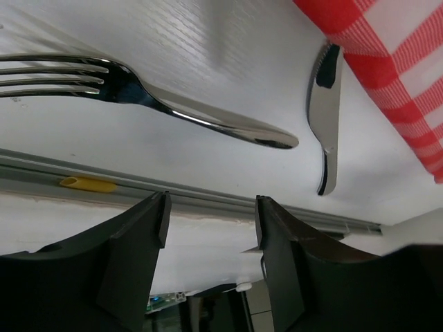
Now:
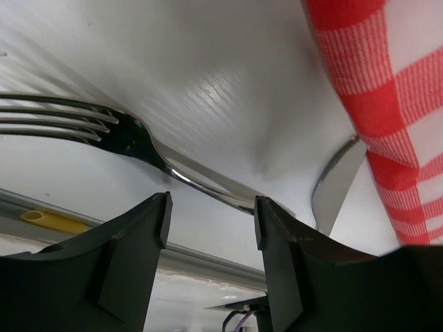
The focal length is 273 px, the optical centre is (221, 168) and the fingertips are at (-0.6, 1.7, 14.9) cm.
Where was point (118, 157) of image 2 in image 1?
[120, 106]
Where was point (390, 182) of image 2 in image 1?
[371, 80]
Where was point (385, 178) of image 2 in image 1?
[367, 77]
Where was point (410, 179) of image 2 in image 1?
[388, 72]
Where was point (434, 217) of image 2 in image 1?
[431, 111]
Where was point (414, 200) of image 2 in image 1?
[403, 94]
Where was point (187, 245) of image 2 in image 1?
[207, 187]
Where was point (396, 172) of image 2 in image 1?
[373, 67]
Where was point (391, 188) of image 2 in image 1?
[375, 86]
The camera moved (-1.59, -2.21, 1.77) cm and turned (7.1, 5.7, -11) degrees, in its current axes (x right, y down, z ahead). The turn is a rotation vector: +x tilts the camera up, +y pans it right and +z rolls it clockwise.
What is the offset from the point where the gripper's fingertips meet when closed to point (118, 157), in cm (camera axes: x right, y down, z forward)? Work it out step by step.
Match in image 1: (120, 106)
Lens distortion: small
Without the rotation = (120, 106) rotated by (-7.1, -5.7, 11) degrees = (102, 118)
Disparity in y = 118 - 157 = -39 px
Pixels from centre = 118 - 168 = -50 px
Depth = (focal length * move down - pixels from centre * move ahead) / disparity = (273 * (-2.21) - (-50) * 1.77) / (-39) = (-603.33 - (-88.5)) / (-39) = -514.83 / (-39) = 13.2 cm
Right of the camera = (x - centre x) * depth / focal length = (118 - 221) * 13.2 / 273 = -5.0 cm
Down from the camera = (y - centre y) * depth / focal length = (157 - 168) * 13.2 / 273 = -0.5 cm
From the fingertips = (right, down, depth) - fingertips = (-5.0, -0.5, 13.2) - (-0.6, 1.7, 14.9) = (-4.4, -2.2, -1.7) cm
Is that point where the fingertips would close? no
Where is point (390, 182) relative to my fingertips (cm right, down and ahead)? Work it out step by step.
Match in image 1: (371, 80)
Lens distortion: small
Without the rotation = (371, 80) rotated by (-7.1, -5.7, 11) degrees = (344, 144)
Disparity in x = 344 - 390 = -46 px
Pixels from centre = 344 - 221 = 123 px
Depth = (focal length * move right - pixels from centre * move ahead) / disparity = (273 * (-1.59) - 123 * 1.77) / (-46) = (-434.07 - 217.71) / (-46) = -651.78 / (-46) = 14.2 cm
Right of the camera = (x - centre x) * depth / focal length = (390 - 221) * 14.2 / 273 = 8.8 cm
Down from the camera = (y - centre y) * depth / focal length = (182 - 168) * 14.2 / 273 = 0.7 cm
From the fingertips = (right, down, depth) - fingertips = (8.8, 0.7, 14.2) - (-0.6, 1.7, 14.9) = (9.4, -1.0, -0.7) cm
Is that point where the fingertips would close? no
